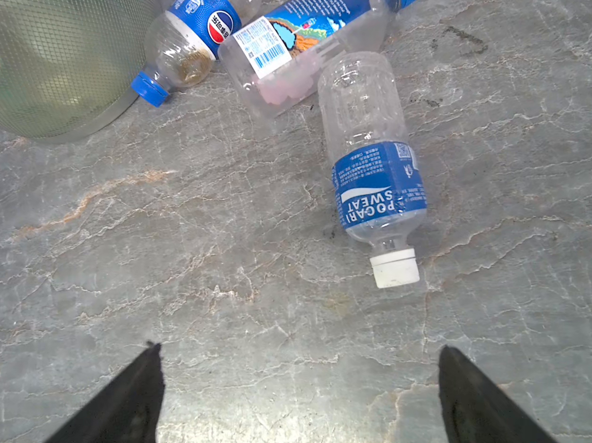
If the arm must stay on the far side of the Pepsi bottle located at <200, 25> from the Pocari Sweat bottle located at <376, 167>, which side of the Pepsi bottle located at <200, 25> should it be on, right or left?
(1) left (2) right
1
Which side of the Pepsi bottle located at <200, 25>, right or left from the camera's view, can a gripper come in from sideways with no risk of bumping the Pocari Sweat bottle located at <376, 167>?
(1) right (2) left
2
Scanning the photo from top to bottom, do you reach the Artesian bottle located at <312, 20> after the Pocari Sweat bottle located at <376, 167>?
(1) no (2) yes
1
